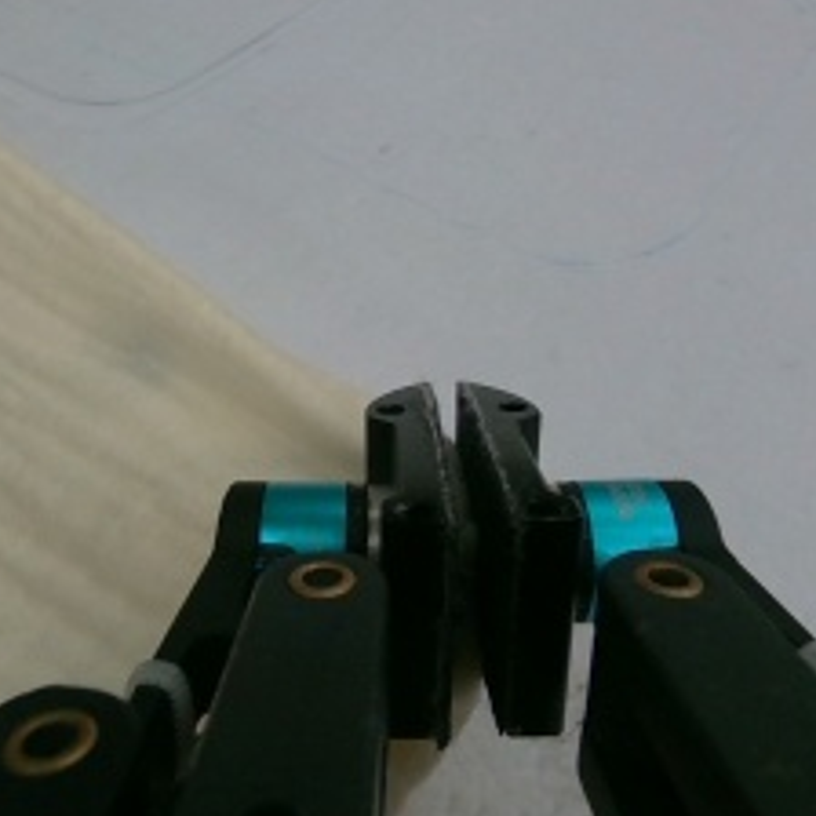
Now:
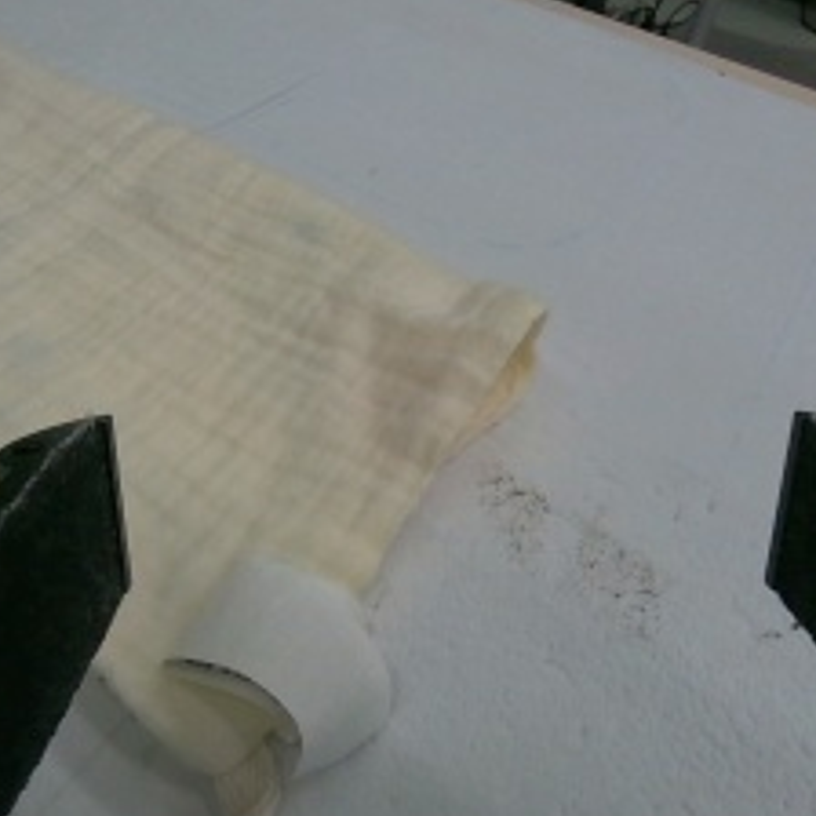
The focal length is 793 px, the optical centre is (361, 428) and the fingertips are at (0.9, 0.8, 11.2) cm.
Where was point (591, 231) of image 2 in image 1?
[697, 231]
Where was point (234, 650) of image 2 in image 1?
out of view
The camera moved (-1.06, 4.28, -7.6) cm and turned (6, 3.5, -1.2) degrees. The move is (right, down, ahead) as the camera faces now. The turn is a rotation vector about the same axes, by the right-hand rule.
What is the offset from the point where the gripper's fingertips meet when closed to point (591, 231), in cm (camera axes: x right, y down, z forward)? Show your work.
Match in image 1: (697, 231)
Lens distortion: small
Without the rotation = (697, 231) rotated by (-6, -3.5, 1.2) degrees = (638, 327)
Disparity in y = 327 − 231 = 96 px
Pixels from centre = 327 − 428 = -101 px
Depth = (focal length × move down − pixels from centre × move ahead) / disparity = (793 × 4.28 − (-101) × (-7.6)) / 96 = (3394.04 − 767.6) / 96 = 2626.44 / 96 = 27.4 cm
Right of the camera = (x − centre x) × depth / focal length = (591 − 361) × 27.4 / 793 = 7.9 cm
Down from the camera = (y − centre y) × depth / focal length = (231 − 428) × 27.4 / 793 = -6.8 cm
Offset = (right, down, depth) − fingertips = (7.9, -6.8, 27.4) − (0.9, 0.8, 11.2) = (7.0, -7.6, 16.2) cm
Between the fingers? no
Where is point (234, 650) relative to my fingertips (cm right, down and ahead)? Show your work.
Match in image 1: out of view, so can't triangulate
Estimated depth ≈ 14.1 cm
Right of the camera = (x − centre x) × depth / focal length = (234 − 361) × 14.1 / 793 = -2.3 cm
Down from the camera = (y − centre y) × depth / focal length = (650 − 428) × 14.1 / 793 = 3.9 cm
Offset = (right, down, depth) − fingertips = (-2.3, 3.9, 14.1) − (0.9, 0.8, 11.2) = (-3.2, 3.1, 2.9) cm
Between the fingers? no
